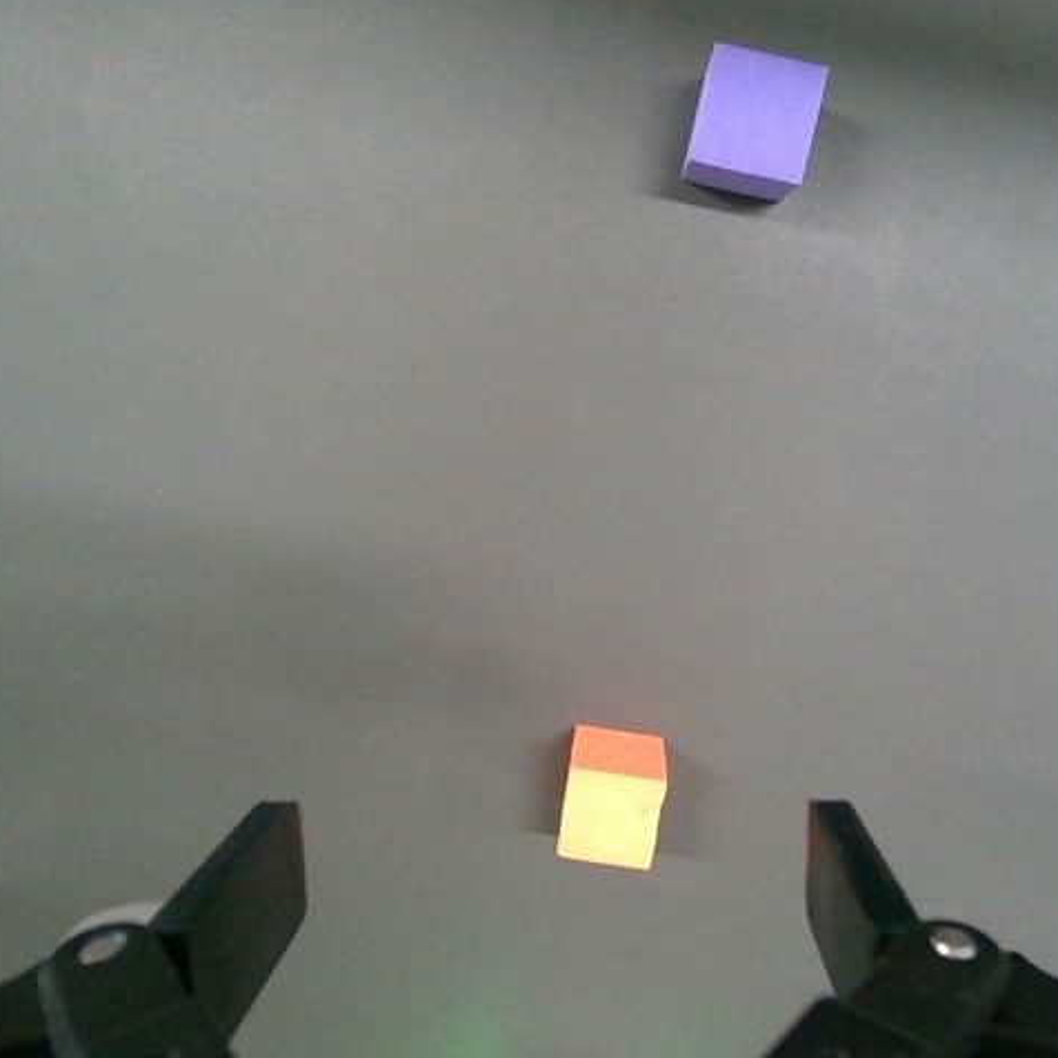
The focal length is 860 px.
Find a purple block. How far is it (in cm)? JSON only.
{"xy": [759, 103], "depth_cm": 45.3}
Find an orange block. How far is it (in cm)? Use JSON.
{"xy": [616, 790], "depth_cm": 52.2}
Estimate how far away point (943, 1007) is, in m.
0.094
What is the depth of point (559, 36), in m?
0.497
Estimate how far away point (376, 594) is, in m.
0.565
